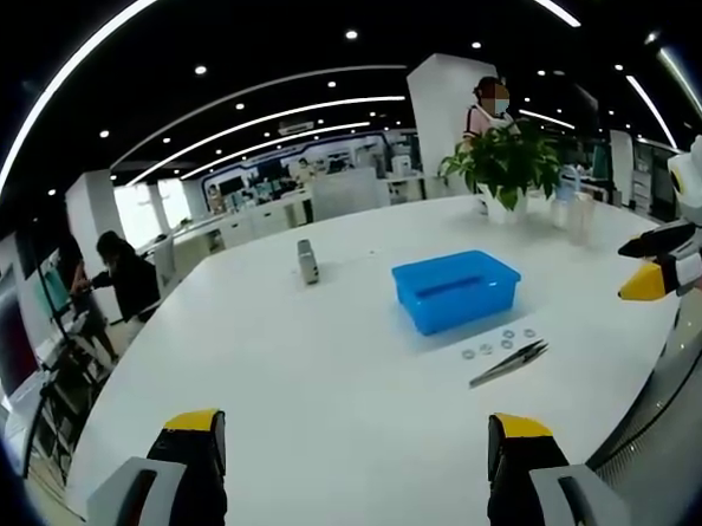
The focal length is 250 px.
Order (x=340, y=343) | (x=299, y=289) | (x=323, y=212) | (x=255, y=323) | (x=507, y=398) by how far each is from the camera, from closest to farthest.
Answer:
1. (x=507, y=398)
2. (x=340, y=343)
3. (x=255, y=323)
4. (x=299, y=289)
5. (x=323, y=212)

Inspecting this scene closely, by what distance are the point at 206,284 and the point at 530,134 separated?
1072mm

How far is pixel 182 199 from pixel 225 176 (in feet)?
4.20

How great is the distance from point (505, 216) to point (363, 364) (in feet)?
2.20

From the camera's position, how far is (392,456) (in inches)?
6.51

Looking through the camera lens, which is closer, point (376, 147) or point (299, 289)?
point (299, 289)

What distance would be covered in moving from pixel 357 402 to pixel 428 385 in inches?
3.08

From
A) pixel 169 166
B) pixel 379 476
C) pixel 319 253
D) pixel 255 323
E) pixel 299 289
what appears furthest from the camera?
pixel 169 166

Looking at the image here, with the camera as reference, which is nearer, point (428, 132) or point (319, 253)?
point (319, 253)

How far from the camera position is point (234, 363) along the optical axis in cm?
32.4

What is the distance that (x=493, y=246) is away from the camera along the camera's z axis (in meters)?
0.53

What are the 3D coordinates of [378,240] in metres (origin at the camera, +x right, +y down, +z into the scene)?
(0.079, -0.065, 0.709)

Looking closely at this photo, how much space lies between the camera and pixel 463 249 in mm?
541

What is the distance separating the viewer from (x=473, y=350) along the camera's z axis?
262 millimetres

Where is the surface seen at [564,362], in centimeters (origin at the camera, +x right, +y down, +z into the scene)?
(25.4, 10.8, 19.6)

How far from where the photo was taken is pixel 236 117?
3725 millimetres

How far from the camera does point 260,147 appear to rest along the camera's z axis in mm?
4914

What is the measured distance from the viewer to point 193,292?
0.65m

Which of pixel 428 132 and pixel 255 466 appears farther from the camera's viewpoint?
pixel 428 132

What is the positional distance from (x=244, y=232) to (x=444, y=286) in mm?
2600

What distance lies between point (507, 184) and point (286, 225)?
238.8 centimetres

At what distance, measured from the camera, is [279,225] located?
2649mm

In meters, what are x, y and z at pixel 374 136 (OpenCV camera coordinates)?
(0.477, -2.791, 4.946)
